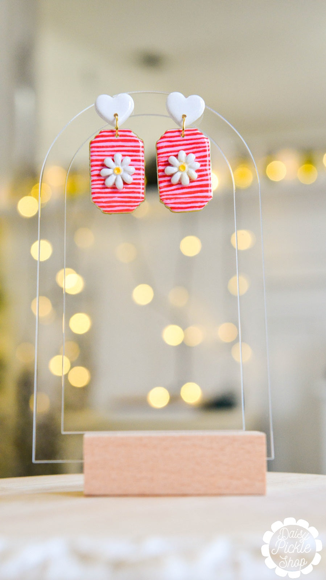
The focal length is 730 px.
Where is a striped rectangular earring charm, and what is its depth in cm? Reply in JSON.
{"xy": [116, 159], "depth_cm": 28.0}
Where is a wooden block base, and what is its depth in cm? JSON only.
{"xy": [174, 463], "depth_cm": 25.5}
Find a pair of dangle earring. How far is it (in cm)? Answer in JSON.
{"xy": [130, 160], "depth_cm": 28.1}
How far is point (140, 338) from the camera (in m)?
0.342
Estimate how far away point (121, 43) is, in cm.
35.5
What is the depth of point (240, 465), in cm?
25.5
